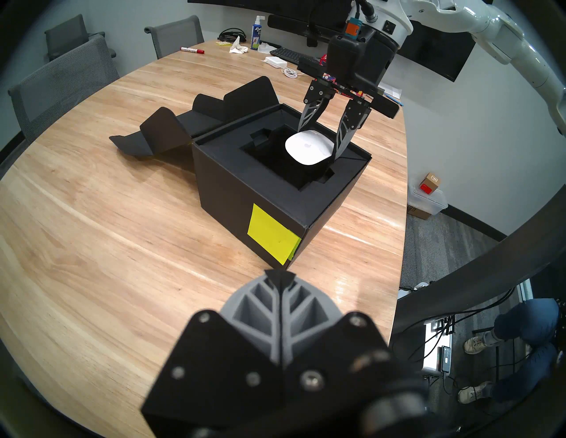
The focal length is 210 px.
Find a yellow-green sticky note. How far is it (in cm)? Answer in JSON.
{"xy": [271, 238], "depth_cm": 31.9}
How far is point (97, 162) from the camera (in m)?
0.44
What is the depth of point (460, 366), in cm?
102.7
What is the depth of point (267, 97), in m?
0.44
